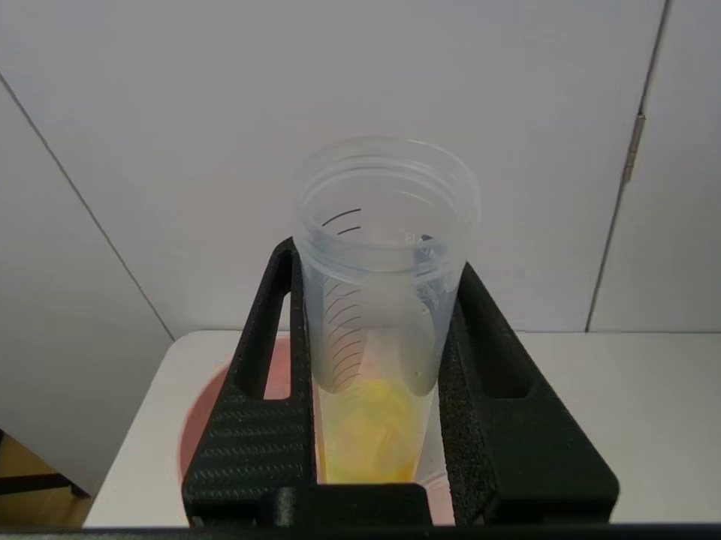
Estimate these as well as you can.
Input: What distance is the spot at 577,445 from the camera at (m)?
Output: The camera is 0.071 m from the spot at 577,445.
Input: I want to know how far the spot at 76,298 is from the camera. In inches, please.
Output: I'd say 18.8 in.
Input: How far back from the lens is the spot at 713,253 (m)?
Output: 0.346 m, roughly.
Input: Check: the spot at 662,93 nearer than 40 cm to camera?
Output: Yep
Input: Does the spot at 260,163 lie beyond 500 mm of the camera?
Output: Nope
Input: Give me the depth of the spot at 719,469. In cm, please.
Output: Estimated at 33.1 cm.
